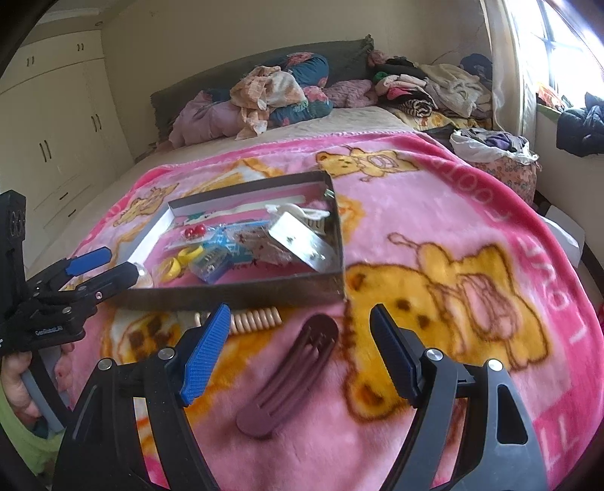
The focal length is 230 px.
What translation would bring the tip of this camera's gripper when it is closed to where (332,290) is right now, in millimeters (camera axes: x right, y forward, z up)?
(26, 62, 1)

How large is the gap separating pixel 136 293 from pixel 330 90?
1.690m

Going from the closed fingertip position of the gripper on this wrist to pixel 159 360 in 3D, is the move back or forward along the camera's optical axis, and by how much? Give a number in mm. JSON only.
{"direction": "back", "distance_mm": 63}

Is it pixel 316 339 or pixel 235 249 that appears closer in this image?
pixel 316 339

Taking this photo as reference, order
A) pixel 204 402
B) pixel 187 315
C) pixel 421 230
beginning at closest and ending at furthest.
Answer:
pixel 204 402
pixel 187 315
pixel 421 230

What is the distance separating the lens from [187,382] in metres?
0.062

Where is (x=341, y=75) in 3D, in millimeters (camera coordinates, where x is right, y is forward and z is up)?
(332, 1471, 1392)

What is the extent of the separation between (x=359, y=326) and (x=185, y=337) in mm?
135

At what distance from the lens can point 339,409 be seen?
0.429ft

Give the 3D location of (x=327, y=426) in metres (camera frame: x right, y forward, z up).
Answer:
(0.019, 0.123, -0.121)

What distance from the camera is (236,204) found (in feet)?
1.266

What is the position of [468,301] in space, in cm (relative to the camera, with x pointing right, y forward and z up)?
(15.5, 16.9, -4.9)

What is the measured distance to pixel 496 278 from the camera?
17.8 cm

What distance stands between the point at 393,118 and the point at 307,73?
57.3 centimetres

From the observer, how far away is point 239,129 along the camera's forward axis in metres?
1.089

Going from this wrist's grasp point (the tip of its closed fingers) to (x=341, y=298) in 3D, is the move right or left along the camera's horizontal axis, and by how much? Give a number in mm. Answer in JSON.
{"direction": "right", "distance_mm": 35}

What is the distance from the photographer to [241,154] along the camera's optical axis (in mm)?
652

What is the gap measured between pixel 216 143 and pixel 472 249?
1.225 metres

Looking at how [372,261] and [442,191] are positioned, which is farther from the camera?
[442,191]

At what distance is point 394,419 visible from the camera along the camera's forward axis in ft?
0.378

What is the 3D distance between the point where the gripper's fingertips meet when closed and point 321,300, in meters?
0.073

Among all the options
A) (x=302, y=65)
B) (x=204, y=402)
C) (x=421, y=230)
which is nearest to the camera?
(x=204, y=402)

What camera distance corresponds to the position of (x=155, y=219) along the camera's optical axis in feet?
1.162

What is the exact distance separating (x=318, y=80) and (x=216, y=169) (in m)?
0.974

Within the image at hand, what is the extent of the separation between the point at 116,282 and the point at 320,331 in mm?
154

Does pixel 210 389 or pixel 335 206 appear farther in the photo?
pixel 335 206

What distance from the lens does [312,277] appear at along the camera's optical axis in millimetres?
180
